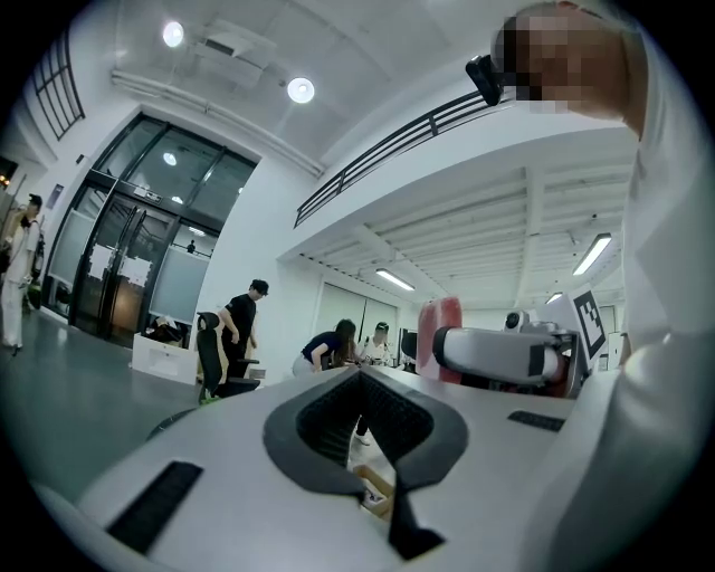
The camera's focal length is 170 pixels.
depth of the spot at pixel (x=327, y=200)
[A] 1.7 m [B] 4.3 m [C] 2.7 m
C
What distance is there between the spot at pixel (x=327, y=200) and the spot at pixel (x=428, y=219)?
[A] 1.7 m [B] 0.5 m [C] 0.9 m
A
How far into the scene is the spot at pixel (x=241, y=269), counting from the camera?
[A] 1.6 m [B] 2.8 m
B
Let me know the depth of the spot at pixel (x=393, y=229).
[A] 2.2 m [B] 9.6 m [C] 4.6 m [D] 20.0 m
A
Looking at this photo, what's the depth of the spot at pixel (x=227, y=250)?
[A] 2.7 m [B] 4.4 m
A
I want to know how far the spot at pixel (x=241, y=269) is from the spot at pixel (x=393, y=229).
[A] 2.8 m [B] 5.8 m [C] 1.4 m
A
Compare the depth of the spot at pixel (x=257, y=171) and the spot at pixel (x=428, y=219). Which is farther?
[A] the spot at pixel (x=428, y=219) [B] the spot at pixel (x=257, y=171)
B
